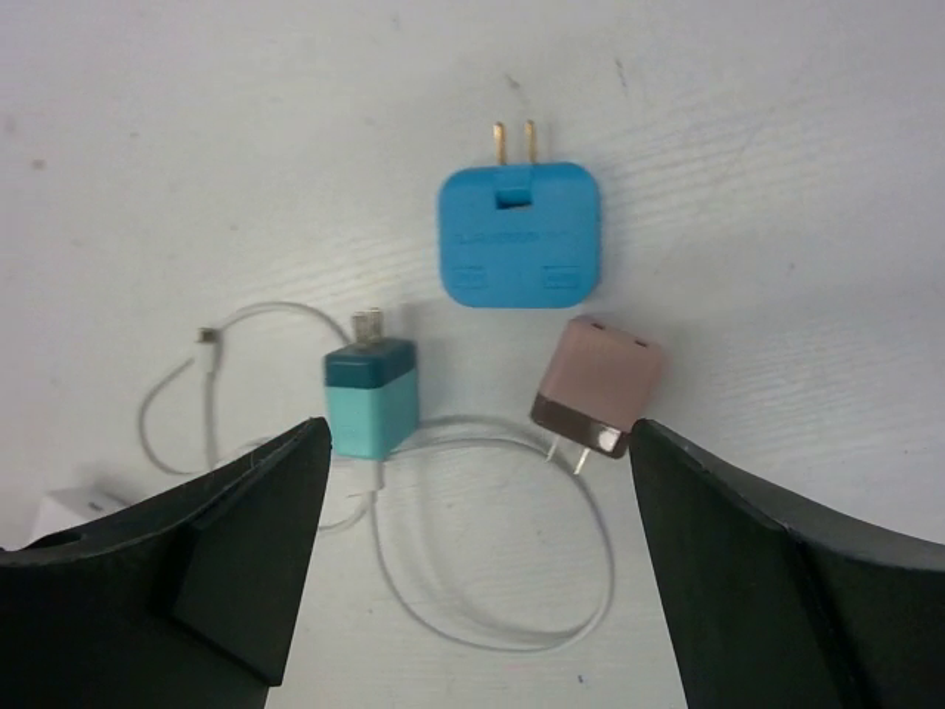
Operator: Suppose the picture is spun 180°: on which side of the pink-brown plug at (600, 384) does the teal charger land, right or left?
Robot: Right.
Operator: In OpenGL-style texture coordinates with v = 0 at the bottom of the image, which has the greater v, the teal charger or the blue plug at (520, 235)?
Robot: The blue plug.
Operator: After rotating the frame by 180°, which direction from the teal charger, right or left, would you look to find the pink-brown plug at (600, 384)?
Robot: Left.
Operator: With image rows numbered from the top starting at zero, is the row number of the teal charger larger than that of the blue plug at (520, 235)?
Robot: Yes.
